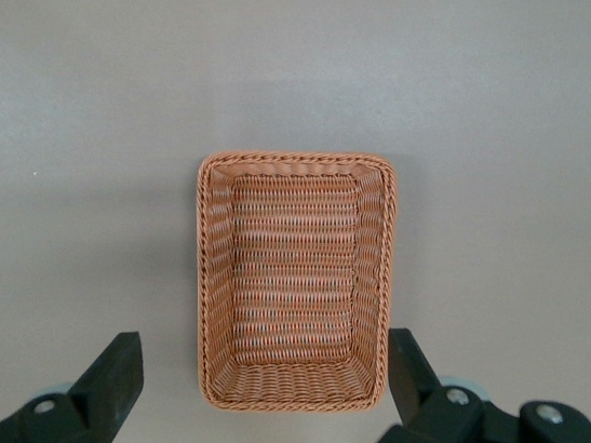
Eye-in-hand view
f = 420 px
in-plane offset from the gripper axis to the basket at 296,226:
0.8 in right, 1.8 in down
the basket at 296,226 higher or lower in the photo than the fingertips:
higher
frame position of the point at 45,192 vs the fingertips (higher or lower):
higher
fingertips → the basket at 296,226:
16.3 in
